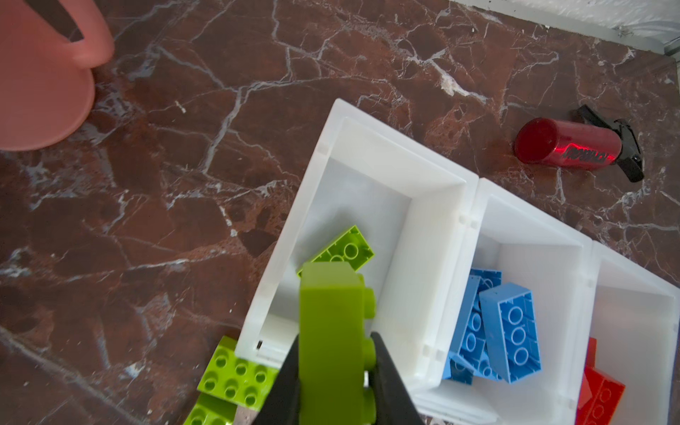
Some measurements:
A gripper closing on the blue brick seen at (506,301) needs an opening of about 1.5 in.
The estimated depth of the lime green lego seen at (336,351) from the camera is 2.8 in.
